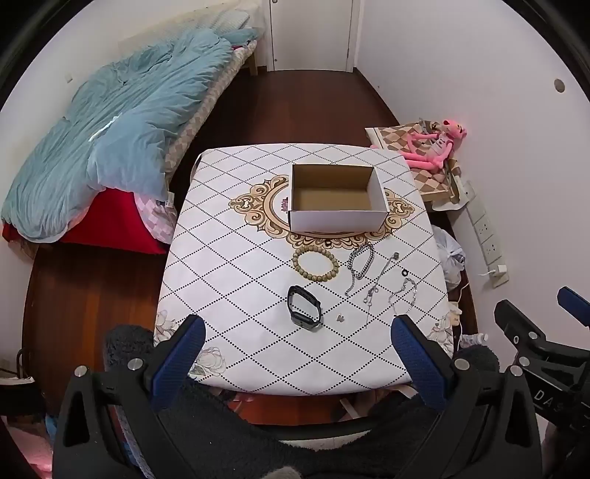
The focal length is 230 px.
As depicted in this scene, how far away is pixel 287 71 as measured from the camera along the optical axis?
1909mm

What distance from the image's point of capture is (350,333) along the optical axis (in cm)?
35.8

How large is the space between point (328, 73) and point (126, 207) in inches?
94.34

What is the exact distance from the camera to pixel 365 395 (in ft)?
1.992

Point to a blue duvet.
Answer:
[110, 129]

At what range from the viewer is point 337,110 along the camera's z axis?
1.468 meters

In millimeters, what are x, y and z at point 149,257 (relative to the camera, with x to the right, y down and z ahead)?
(-689, 34, 904)

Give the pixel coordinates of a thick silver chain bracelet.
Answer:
(361,261)

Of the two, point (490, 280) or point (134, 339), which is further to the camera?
point (490, 280)

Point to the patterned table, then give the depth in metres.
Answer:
(236, 280), 0.402 metres

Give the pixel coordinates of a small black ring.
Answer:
(405, 272)

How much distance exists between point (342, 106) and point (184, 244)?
1661 mm

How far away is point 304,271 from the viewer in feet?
1.325

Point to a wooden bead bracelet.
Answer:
(315, 264)

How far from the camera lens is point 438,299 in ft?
1.240

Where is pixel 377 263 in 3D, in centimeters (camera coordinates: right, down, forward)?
(15.5, 2.5, 41.6)

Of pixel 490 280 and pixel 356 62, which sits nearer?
pixel 490 280

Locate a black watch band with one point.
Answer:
(304, 309)

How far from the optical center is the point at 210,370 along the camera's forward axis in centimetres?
32.7

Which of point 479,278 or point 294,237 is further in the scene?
point 479,278

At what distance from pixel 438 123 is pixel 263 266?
42.60 inches

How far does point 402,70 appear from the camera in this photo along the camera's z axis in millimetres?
1019

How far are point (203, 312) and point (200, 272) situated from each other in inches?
3.13
